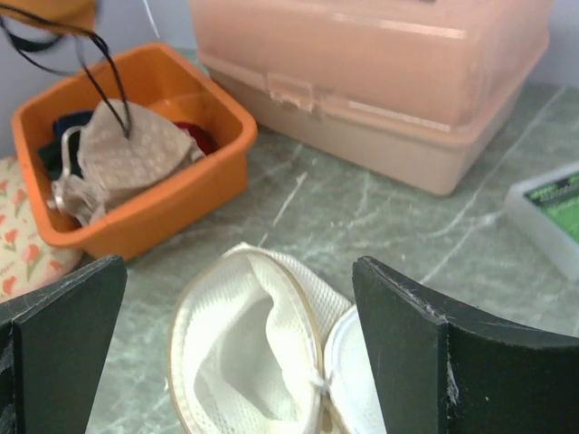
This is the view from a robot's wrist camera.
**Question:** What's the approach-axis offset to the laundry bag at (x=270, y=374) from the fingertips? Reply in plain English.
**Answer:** In the pointing direction, the distance still to close between the jaws and the laundry bag at (x=270, y=374) is 5 cm.

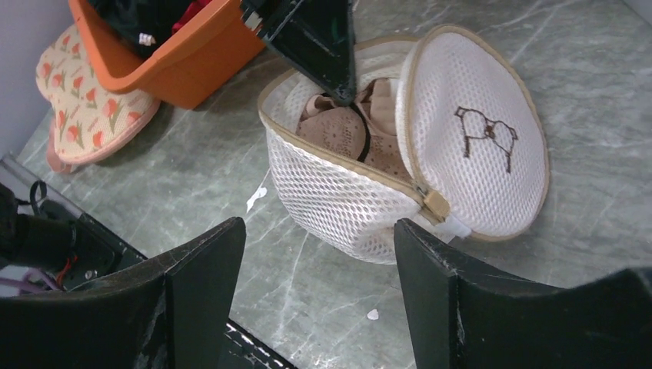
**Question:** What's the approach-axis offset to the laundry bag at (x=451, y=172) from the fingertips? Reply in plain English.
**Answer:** In the pointing direction, the distance still to close between the jaws and the laundry bag at (x=451, y=172) is 6 cm.

